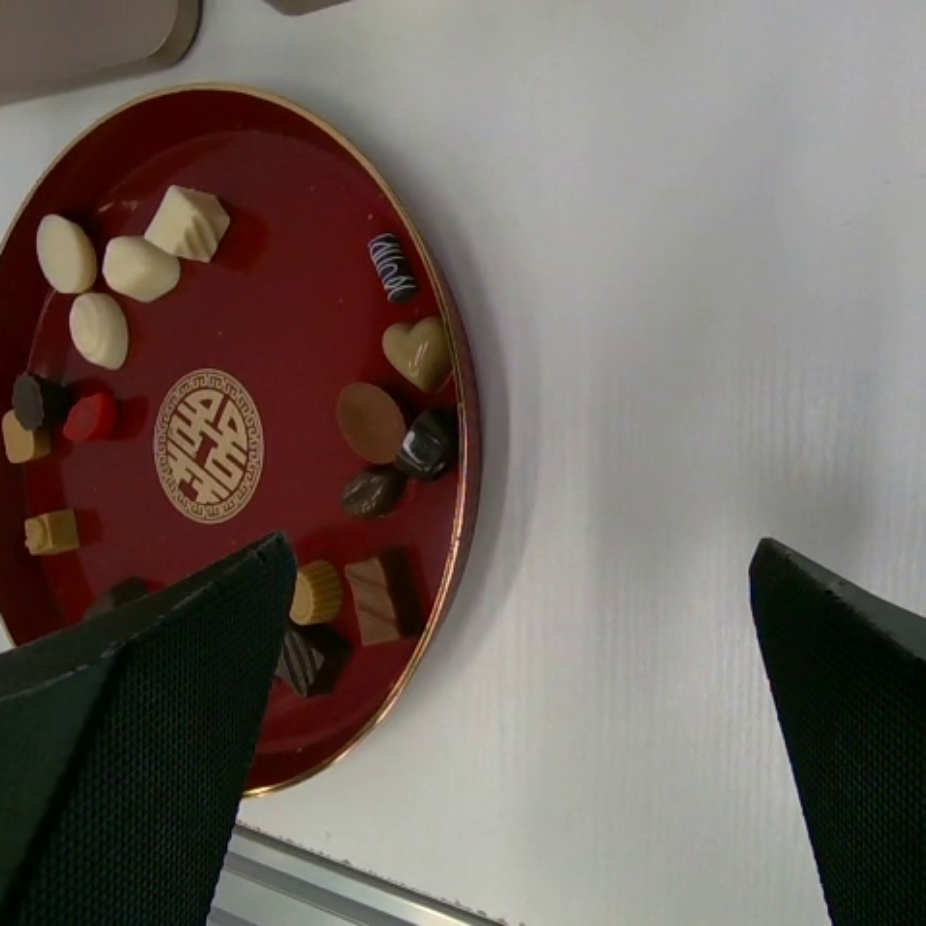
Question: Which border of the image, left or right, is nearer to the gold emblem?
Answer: Left.

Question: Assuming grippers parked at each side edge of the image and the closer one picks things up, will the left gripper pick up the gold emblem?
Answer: Yes.

